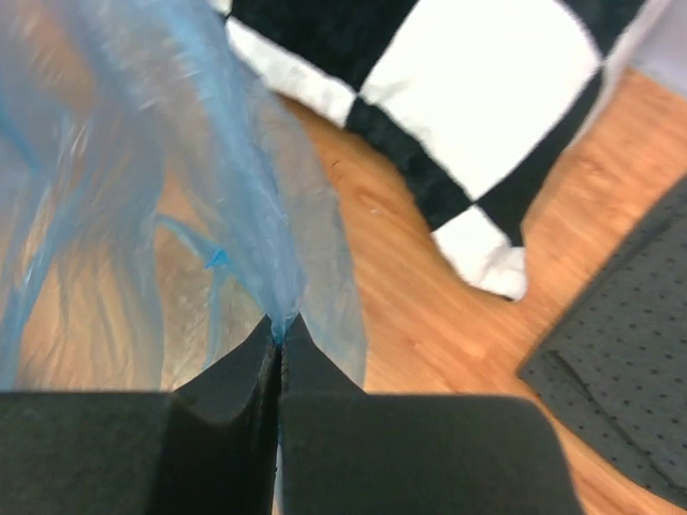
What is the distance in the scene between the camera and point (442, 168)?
1.360ft

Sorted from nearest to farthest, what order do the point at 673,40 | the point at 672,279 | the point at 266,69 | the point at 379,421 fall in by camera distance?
the point at 379,421 → the point at 266,69 → the point at 672,279 → the point at 673,40

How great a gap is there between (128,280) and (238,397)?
1.969ft

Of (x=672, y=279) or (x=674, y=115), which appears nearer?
(x=672, y=279)

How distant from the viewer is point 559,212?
535 mm

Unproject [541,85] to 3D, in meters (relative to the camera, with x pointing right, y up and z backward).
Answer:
(0.158, 0.138, -0.382)

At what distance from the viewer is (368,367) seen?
0.468 meters

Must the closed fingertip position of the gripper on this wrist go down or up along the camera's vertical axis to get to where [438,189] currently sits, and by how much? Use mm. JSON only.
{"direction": "up", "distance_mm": 80}

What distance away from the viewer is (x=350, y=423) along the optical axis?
33 mm

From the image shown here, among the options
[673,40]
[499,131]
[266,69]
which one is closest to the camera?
[499,131]

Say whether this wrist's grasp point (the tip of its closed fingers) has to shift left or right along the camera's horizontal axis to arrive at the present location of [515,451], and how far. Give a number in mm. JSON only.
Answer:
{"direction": "right", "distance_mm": 31}

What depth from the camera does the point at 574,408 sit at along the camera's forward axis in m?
0.469

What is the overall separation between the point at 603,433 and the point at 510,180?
0.266 metres

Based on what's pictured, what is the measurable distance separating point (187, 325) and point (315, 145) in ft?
0.972

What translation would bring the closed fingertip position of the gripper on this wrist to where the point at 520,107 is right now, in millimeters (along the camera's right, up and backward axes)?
(161, 140, -236)

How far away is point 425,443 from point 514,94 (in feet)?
1.313

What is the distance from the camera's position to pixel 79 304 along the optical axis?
591 millimetres

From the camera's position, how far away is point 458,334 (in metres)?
0.488

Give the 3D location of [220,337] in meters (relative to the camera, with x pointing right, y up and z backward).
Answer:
(-0.168, -0.109, -0.616)

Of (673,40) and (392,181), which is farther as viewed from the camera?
(673,40)

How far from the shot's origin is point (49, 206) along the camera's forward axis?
1.951 feet

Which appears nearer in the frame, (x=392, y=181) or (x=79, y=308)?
(x=392, y=181)

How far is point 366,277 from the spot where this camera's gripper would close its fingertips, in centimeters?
34.6

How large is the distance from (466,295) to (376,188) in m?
0.151

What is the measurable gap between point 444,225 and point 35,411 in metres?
0.419

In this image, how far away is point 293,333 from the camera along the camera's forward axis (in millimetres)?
115

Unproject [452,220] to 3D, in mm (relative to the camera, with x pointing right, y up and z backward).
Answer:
(97, 34, -428)
